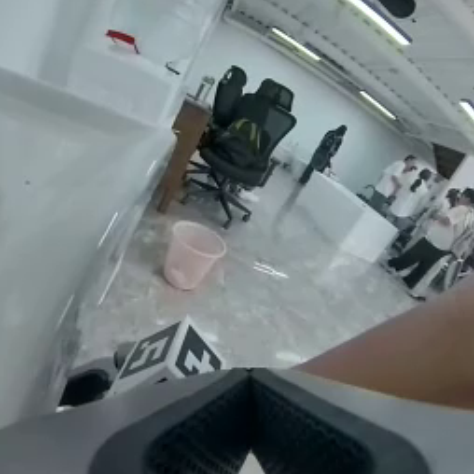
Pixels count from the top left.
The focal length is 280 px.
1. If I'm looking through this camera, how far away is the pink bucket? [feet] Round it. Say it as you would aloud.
four feet
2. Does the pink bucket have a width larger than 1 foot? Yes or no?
no
